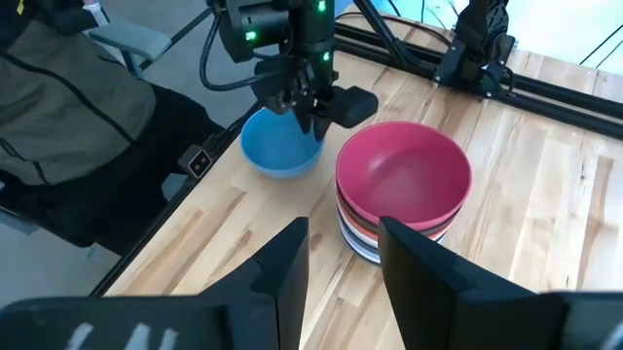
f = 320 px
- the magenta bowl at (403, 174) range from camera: 41.1 cm
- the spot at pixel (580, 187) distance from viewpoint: 55.1 cm
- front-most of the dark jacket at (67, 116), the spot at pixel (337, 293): the spot at pixel (337, 293)
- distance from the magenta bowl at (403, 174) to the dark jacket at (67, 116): 77.6 cm
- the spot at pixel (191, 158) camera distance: 56.3 cm
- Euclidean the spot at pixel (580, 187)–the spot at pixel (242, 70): 182.8 cm
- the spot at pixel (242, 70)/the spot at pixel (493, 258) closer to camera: the spot at pixel (493, 258)
